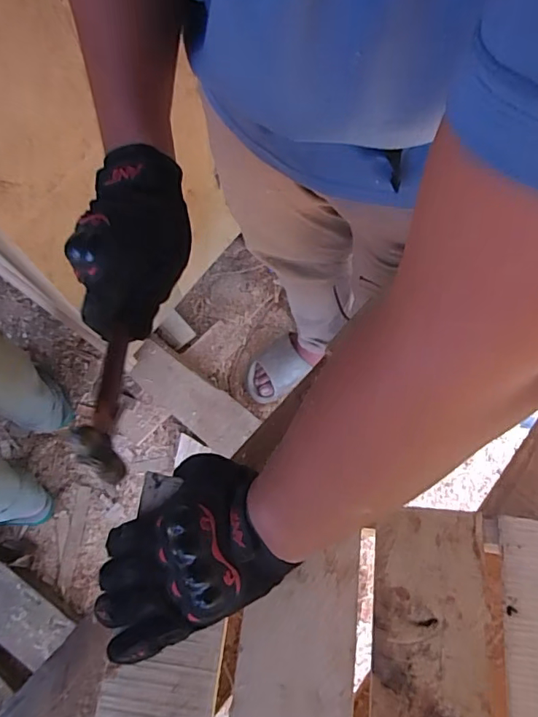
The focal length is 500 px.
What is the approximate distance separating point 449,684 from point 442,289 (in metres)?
0.337

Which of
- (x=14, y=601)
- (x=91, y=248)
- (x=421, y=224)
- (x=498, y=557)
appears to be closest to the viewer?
(x=421, y=224)

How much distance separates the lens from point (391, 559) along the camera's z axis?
417 millimetres

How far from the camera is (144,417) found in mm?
1242

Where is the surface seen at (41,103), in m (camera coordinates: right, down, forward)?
(-0.260, -0.293, 0.573)

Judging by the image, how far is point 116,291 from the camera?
375 mm

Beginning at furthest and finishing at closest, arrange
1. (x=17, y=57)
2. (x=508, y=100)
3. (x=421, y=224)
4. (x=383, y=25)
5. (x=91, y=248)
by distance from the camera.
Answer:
(x=17, y=57) → (x=91, y=248) → (x=383, y=25) → (x=421, y=224) → (x=508, y=100)

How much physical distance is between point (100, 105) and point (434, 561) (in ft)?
1.535

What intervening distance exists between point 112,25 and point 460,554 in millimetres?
510

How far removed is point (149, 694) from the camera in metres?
0.386

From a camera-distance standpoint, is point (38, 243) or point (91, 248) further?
point (38, 243)

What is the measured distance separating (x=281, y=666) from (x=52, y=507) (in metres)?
0.976

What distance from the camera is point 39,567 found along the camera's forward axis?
117.0 cm

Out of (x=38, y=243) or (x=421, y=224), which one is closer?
(x=421, y=224)

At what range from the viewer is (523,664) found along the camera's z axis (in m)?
0.382

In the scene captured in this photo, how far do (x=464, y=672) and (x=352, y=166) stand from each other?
447 millimetres

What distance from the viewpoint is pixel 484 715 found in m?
0.372

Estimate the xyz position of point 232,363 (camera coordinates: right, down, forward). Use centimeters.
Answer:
(-9.3, 1.2, 128.4)

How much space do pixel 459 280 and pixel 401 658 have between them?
330 mm

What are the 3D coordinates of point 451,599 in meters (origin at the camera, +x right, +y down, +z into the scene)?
(0.147, 0.194, 0.403)

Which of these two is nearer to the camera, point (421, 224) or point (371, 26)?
point (421, 224)

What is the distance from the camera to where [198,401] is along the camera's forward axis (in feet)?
3.888

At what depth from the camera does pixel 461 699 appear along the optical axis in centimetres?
37.7
